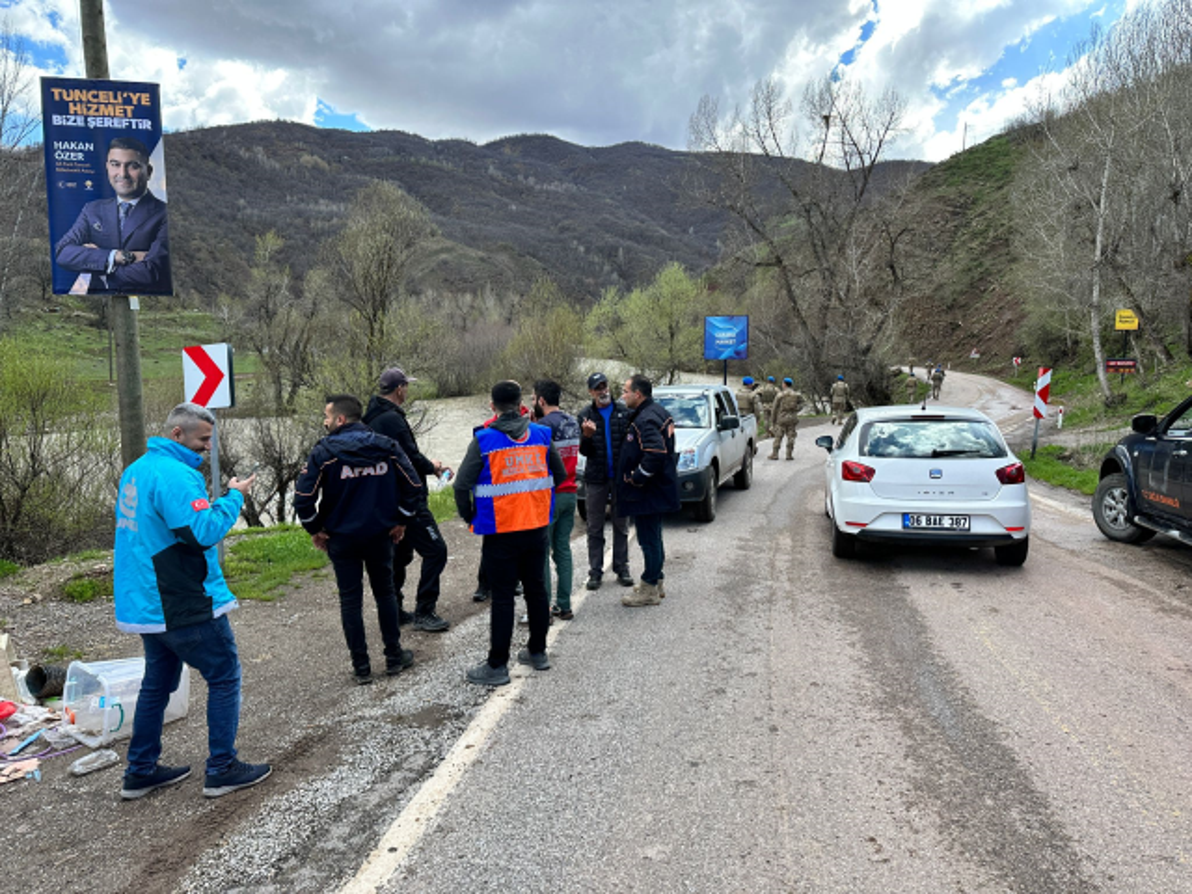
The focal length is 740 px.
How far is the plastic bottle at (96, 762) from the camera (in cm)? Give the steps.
Edges: (68, 769), (117, 753)
True span ≈ 27.1 cm
Span in pixels = √((117 − 68)² + (769 − 753)²) = 52 px
Distance = focal length × true span ÷ span in pixels = 740 × 27.1 ÷ 52 = 385.7 cm
